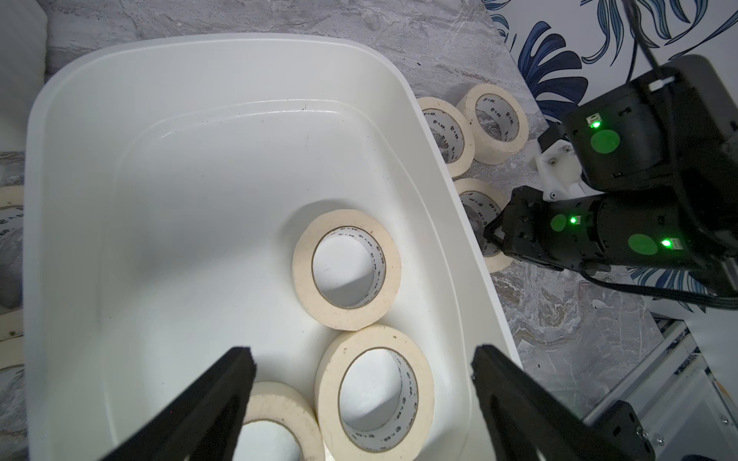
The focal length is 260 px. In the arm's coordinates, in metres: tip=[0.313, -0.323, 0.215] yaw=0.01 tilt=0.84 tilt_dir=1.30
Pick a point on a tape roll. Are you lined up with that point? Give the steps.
Tape roll: at (396, 440)
Where the gripper would land if it went straight down: (309, 329)
Error right in the image ≈ 0.083 m
Error up in the image ≈ -0.092 m
Image right, in the arm's axes = (cos(yaw), sin(yaw)) = (cos(0.01), sin(0.01)) = (1.000, 0.010)
Image up, in the arm's axes = (-sin(yaw), cos(yaw)) = (-0.010, 1.000)
Move = error right × image right + error up × image up = 0.083 × (1.000, 0.010) + (-0.092) × (-0.010, 1.000) = (0.084, -0.091) m
Goal = tip + move = (0.313, -0.323) + (0.084, -0.091) = (0.397, -0.414) m
Length of the move = √(0.084² + (-0.091)²) = 0.124 m
Lined up (within 0.02 m)? 0.124 ≥ 0.02, so no
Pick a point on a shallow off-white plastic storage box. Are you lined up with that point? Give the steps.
Shallow off-white plastic storage box: at (198, 143)
Where the gripper would land if it went straight down: (309, 329)
Error right in the image ≈ -0.137 m
Error up in the image ≈ 0.189 m
Image right, in the arm's axes = (cos(yaw), sin(yaw)) = (cos(0.01), sin(0.01)) = (1.000, 0.010)
Image up, in the arm's axes = (-sin(yaw), cos(yaw)) = (-0.010, 1.000)
Move = error right × image right + error up × image up = -0.137 × (1.000, 0.010) + 0.189 × (-0.010, 1.000) = (-0.139, 0.188) m
Goal = tip + move = (0.313, -0.323) + (-0.139, 0.188) = (0.174, -0.135) m
Length of the move = √((-0.139)² + 0.188²) = 0.234 m
Lined up (within 0.02 m)? 0.234 ≥ 0.02, so no
